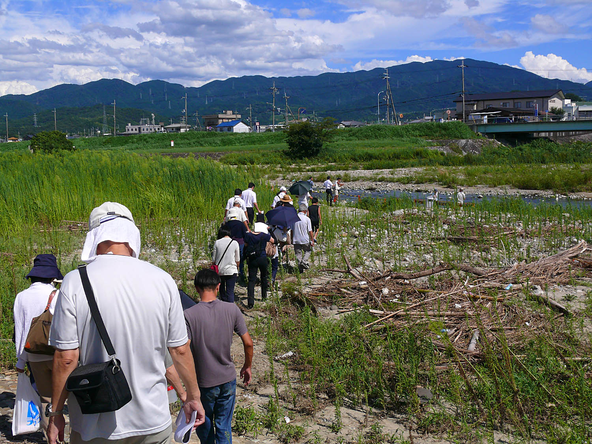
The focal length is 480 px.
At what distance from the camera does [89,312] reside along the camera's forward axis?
240cm

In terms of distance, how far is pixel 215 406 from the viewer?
3.85 m

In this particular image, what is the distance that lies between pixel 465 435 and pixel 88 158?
1795cm

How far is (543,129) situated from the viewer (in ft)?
197

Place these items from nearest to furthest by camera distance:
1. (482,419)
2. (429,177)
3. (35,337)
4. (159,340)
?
(159,340) < (35,337) < (482,419) < (429,177)

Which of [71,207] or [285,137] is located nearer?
[71,207]

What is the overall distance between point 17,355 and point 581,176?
31430 millimetres

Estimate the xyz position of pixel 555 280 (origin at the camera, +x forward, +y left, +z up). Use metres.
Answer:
(8.79, -4.71, -1.05)

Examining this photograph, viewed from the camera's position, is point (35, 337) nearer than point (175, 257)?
Yes

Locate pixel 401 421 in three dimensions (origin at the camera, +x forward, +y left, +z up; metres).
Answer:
(4.72, -1.03, -1.94)

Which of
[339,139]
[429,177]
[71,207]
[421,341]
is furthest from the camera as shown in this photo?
[339,139]

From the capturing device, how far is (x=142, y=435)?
8.27ft

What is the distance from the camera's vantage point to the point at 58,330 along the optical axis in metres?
2.42

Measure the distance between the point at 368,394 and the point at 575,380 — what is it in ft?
6.83

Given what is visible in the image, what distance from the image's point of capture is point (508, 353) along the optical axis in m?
5.00

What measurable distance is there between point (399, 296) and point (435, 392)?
2.69m

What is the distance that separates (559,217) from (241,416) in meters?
12.2

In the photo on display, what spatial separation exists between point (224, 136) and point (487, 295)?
7190 cm

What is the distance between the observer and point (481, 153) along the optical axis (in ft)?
166

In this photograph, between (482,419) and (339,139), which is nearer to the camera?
(482,419)

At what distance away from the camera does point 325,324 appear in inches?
263

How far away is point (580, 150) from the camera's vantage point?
4272cm

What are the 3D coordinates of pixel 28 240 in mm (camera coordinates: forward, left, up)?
(11383, 6294, -446)
